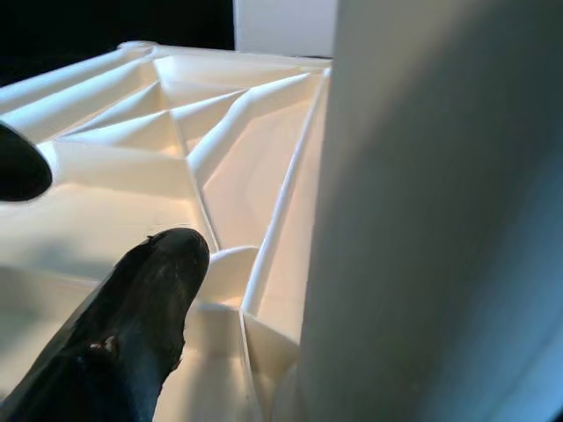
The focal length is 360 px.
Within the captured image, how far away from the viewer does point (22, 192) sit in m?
0.10

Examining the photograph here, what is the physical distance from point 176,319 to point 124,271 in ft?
0.05

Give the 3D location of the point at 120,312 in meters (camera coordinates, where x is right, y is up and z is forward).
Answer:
(-0.028, -0.019, 0.062)

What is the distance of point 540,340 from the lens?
0.202 ft

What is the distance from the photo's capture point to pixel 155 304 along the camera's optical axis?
0.07m

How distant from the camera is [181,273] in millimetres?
81

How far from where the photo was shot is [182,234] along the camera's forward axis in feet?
0.31

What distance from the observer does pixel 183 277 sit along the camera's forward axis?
8.1cm

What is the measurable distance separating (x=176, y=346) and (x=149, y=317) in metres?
0.01

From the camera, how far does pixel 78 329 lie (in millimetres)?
60

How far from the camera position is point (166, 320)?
0.07m

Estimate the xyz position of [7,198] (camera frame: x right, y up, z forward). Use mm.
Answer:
(-74, 2, 95)

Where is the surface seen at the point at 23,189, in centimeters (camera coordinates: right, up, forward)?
(-7.0, 0.5, 9.5)

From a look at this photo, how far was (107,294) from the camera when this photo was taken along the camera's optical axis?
6.6 centimetres
